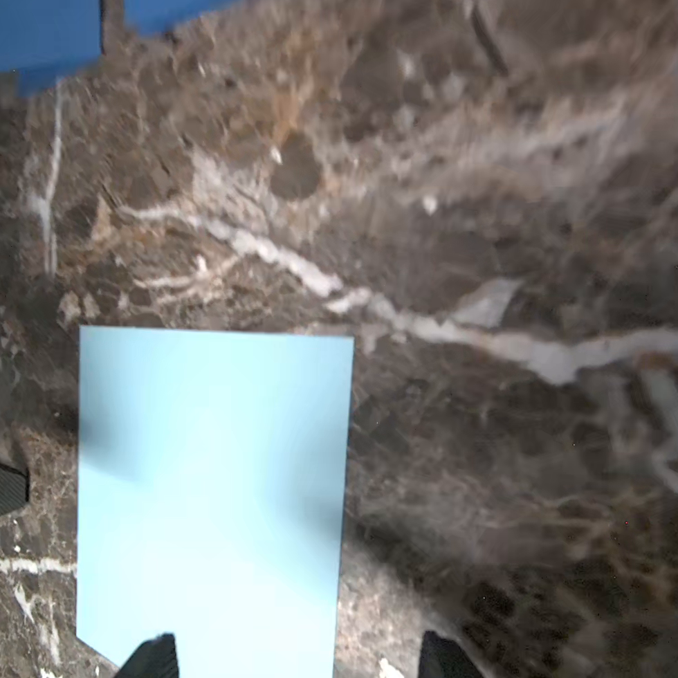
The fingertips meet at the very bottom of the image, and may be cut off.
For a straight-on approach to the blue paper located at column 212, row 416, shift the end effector 0.026 m left and 0.016 m up.
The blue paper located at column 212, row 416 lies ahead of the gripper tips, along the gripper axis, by 0.064 m.
